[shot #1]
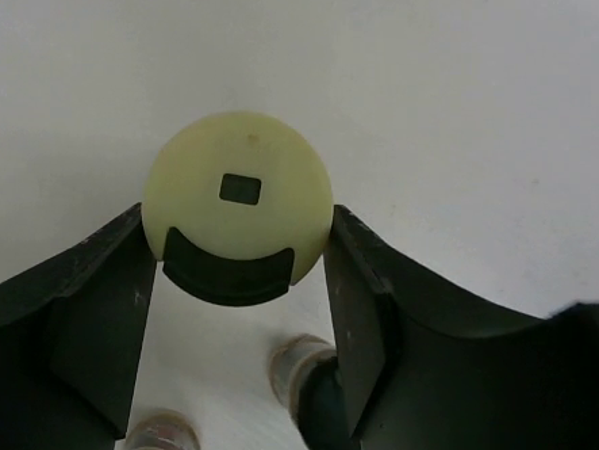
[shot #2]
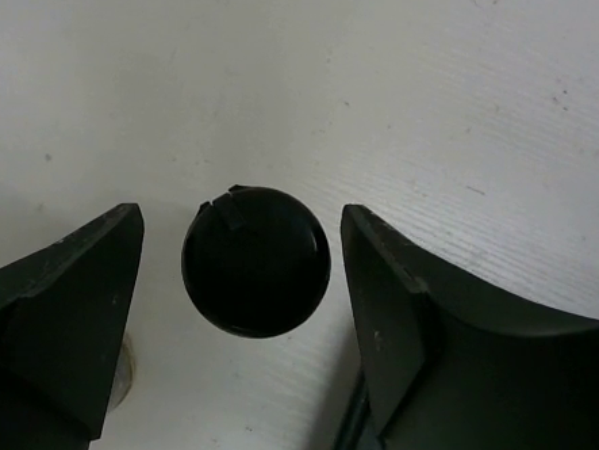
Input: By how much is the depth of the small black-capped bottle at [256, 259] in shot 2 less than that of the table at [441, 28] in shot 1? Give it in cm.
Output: 21.2 centimeters.
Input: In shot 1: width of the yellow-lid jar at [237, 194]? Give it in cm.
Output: 4.6 centimeters.
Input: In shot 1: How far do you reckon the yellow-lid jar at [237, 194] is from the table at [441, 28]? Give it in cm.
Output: 27.7 centimeters.
